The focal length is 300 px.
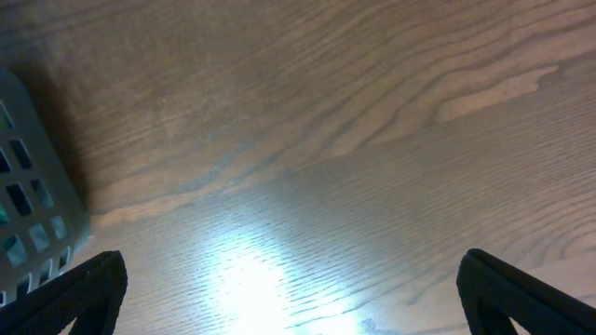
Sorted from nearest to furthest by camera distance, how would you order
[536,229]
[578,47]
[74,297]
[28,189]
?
1. [74,297]
2. [28,189]
3. [578,47]
4. [536,229]

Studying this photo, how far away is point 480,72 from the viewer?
0.284 m

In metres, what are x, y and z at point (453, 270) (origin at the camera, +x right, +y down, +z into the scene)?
(0.166, 0.110, 0.316)

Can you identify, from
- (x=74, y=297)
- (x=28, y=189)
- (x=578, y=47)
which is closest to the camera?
(x=74, y=297)

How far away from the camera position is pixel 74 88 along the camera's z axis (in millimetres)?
287

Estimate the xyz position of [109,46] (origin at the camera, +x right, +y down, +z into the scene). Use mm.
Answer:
(-174, -112, 281)

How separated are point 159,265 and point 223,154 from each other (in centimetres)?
13.8

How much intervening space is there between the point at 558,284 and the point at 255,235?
325 mm

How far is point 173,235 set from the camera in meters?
0.311

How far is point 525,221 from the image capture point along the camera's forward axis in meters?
0.307

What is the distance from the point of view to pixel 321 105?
0.949ft

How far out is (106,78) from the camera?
28.5cm

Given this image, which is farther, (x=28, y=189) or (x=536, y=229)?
(x=536, y=229)

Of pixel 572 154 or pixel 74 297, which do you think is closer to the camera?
pixel 74 297

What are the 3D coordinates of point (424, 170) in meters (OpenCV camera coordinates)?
(0.128, 0.005, 0.299)

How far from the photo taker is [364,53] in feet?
0.923

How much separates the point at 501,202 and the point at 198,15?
0.347m

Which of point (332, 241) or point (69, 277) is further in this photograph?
point (332, 241)

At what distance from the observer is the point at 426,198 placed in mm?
304

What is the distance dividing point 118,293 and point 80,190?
0.267 m

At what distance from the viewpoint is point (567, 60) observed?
0.923 feet

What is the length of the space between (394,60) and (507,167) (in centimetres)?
15.6

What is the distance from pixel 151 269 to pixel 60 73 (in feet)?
0.695
